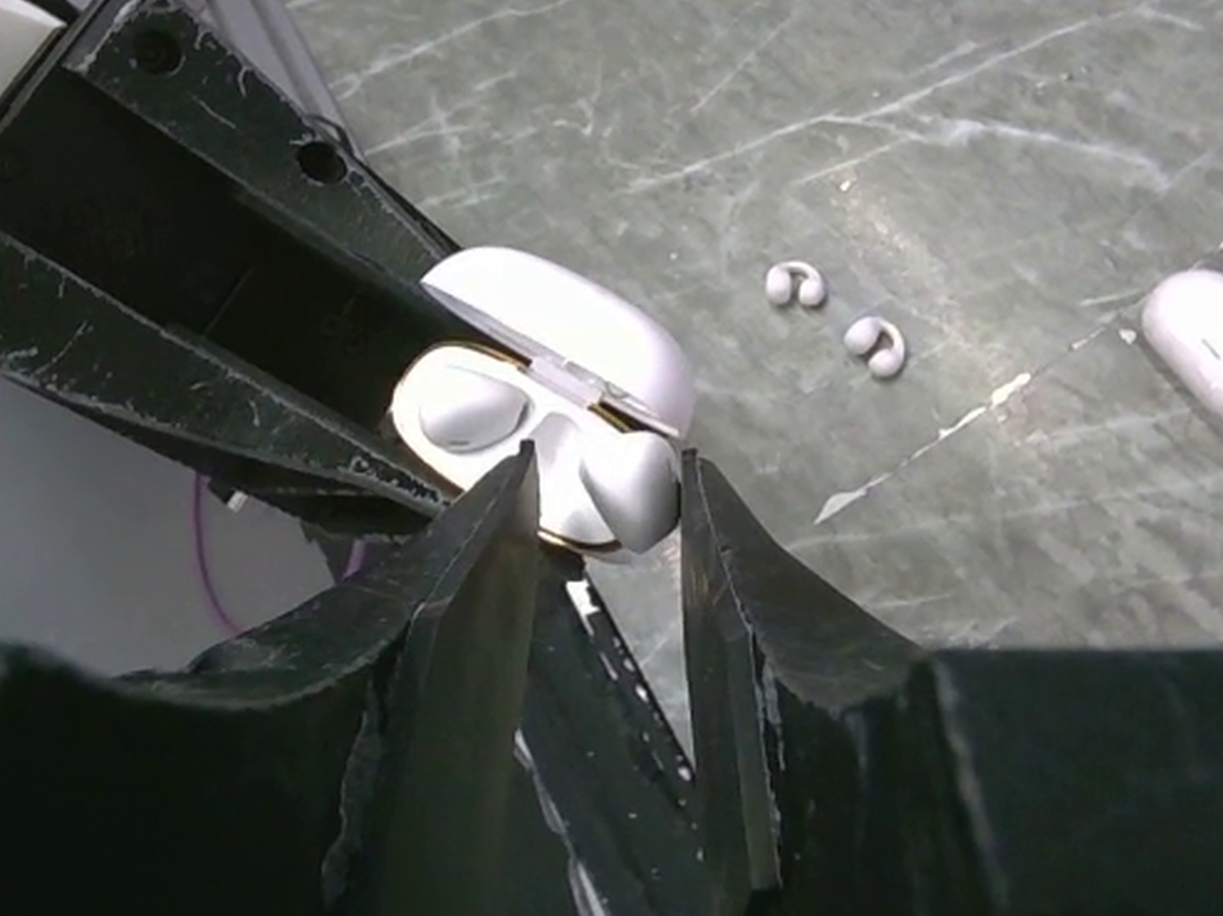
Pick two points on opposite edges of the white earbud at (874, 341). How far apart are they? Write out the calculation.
Real size ≈ 2.8 cm
Opposite edges: (855, 322), (901, 367)
Size in the image = √((901 − 855)² + (367 − 322)²) = 64 px
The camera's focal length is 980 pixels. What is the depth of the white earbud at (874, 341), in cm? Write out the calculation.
Depth = focal length × real size / size in the image = 980 × 2.8 / 64 = 42.9 cm
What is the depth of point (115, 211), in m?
0.181
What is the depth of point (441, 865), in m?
0.081
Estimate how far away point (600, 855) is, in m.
0.417
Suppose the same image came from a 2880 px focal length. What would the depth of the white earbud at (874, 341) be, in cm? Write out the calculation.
Depth = focal length × real size / size in the image = 2880 × 2.8 / 64 = 126.0 cm
